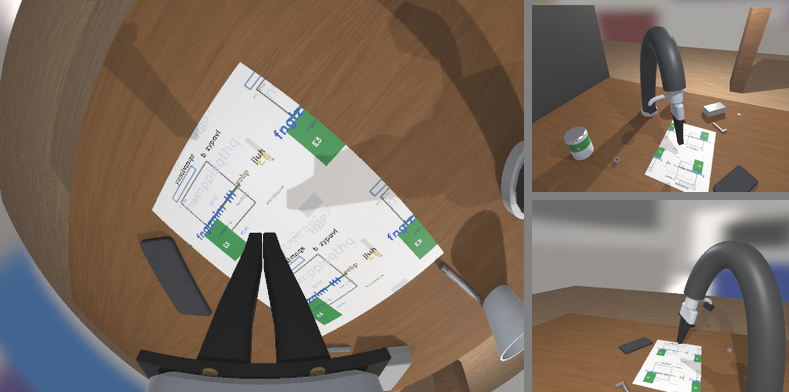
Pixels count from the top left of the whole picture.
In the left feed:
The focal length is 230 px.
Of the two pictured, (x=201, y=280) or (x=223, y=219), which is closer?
(x=223, y=219)

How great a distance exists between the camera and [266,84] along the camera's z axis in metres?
0.189

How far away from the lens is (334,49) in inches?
6.40

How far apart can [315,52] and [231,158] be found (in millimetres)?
129

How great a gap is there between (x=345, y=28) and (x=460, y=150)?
15.9 cm

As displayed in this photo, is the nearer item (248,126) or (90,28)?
(248,126)

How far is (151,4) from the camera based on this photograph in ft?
0.590

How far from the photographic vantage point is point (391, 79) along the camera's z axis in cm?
15.8

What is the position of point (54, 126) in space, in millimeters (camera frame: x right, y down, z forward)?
(-1699, -575, 1238)

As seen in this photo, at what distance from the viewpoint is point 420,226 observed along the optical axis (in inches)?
7.62

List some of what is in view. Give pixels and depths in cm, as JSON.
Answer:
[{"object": "pen", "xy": [458, 281], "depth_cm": 18.9}, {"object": "phone", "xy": [175, 275], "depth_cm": 29.4}, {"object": "hex key", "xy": [338, 348], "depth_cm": 27.3}, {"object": "block", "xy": [395, 366], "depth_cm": 22.4}]

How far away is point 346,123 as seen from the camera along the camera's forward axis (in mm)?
183

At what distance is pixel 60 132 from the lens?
4.054 feet

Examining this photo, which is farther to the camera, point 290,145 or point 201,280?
point 201,280

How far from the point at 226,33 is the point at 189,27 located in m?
0.047

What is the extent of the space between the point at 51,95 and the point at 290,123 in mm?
2146

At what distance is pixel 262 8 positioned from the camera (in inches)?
6.40

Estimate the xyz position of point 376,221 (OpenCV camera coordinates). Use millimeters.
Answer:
(115, 26, 205)
